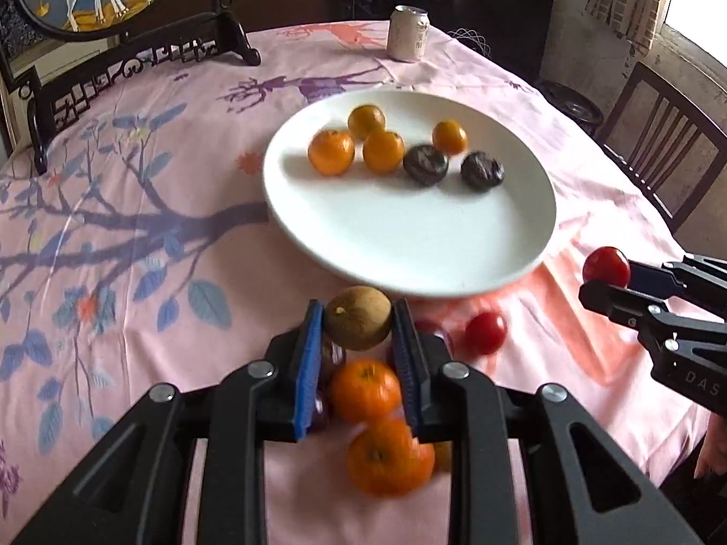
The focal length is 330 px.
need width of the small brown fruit Roughly 0.023 metres
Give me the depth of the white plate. Roughly 0.239 metres
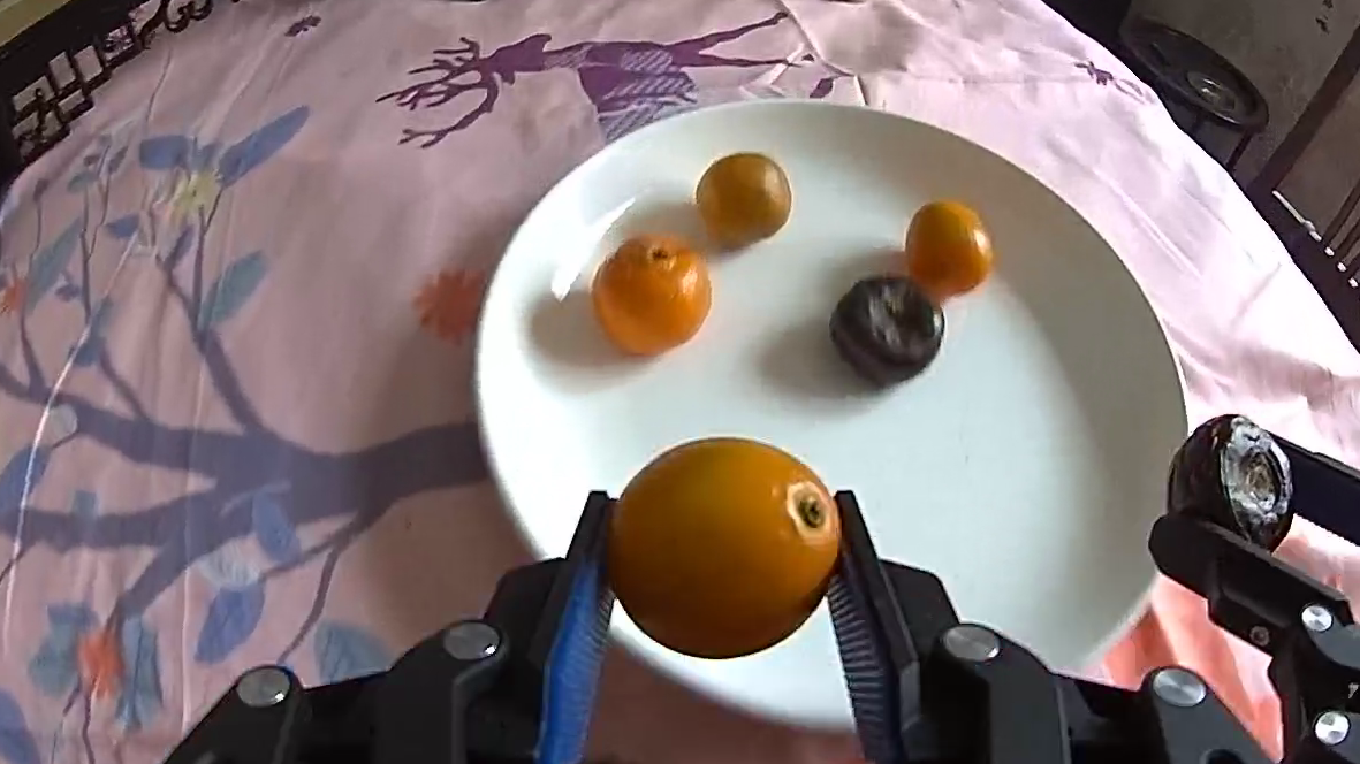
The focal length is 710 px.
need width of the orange Roughly 0.034 metres
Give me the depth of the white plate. Roughly 0.234 metres
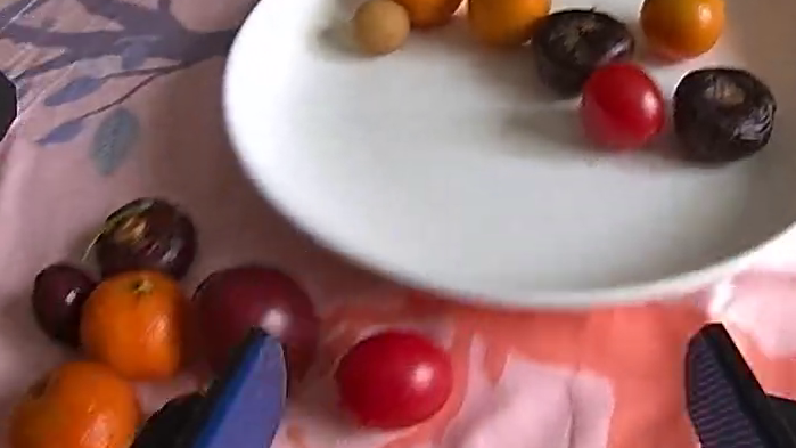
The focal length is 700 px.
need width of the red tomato Roughly 0.029 metres
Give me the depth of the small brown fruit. Roughly 0.298 metres
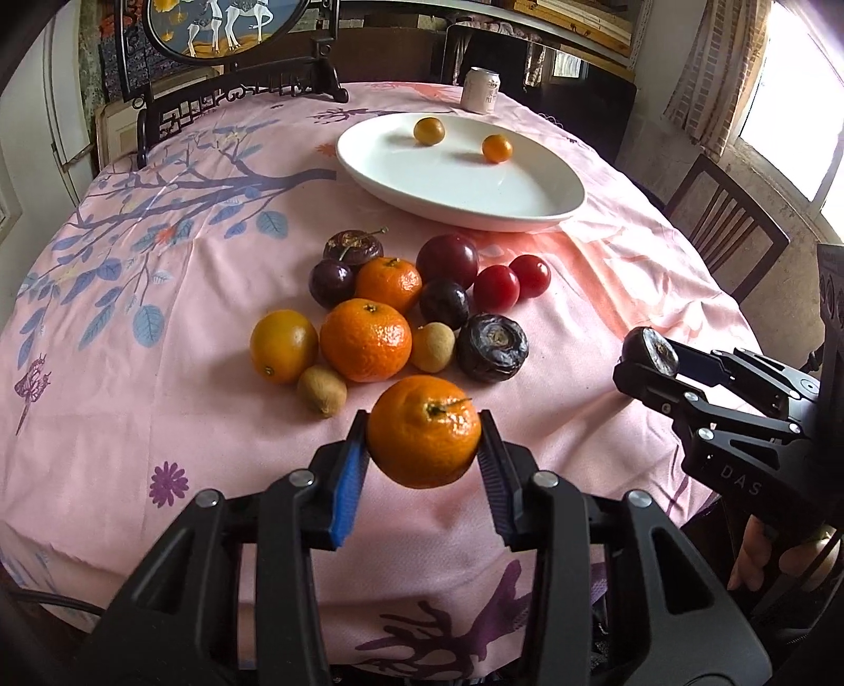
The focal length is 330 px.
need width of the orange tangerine Roughly 0.037 metres
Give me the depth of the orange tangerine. Roughly 0.094 metres
